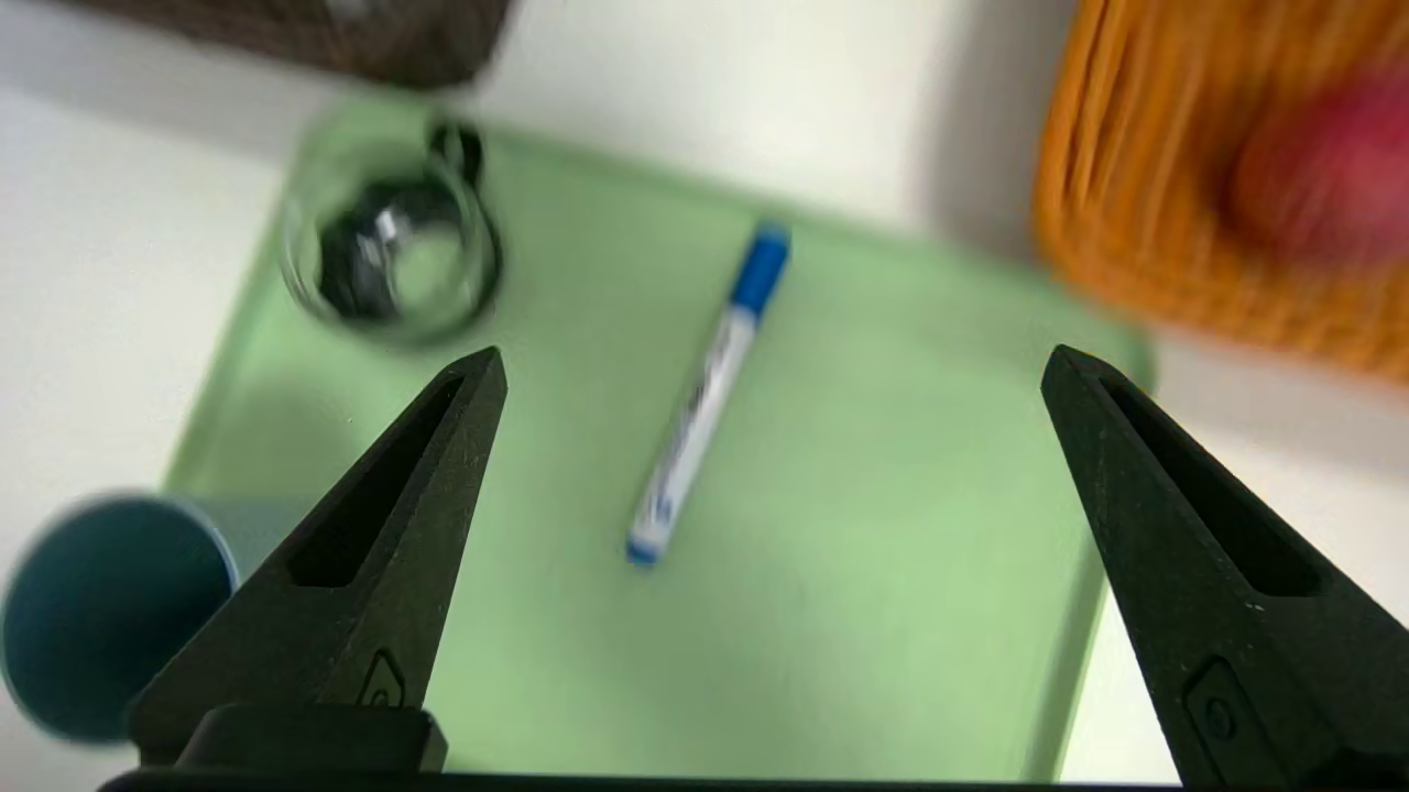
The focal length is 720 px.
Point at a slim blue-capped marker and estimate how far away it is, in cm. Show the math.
Position in the image: (705, 397)
Endpoints: (635, 563), (778, 225)
Apparent span = sqrt((778 - 635)**2 + (563 - 225)**2) = 367 px
Actual span ~ 15.6 cm
Distance = focal length * actual span / apparent span = 720 * 15.6 / 367 = 30.6 cm
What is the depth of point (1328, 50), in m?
0.305
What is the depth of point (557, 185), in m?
0.336
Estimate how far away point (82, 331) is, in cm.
33.5
